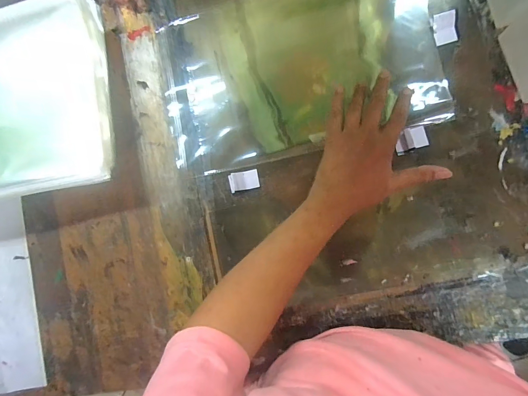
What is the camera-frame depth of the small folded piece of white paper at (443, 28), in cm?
39.8
